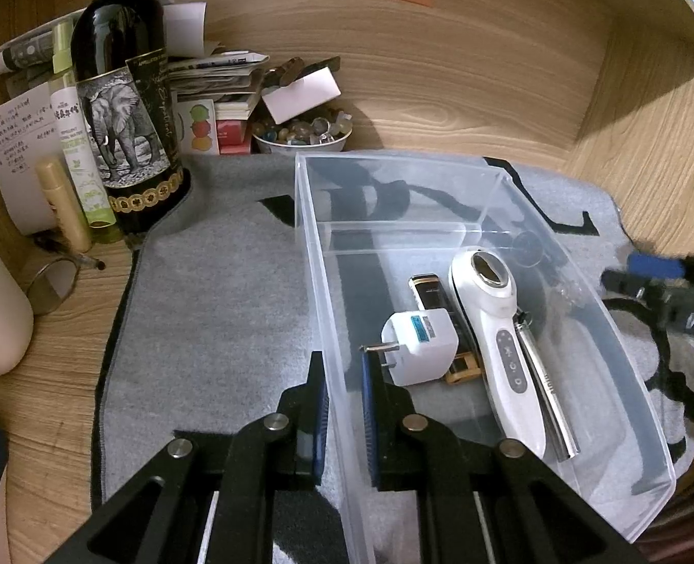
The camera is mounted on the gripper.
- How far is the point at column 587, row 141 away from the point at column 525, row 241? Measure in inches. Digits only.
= 16
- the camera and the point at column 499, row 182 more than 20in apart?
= no
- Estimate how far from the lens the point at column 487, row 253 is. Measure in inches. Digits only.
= 8
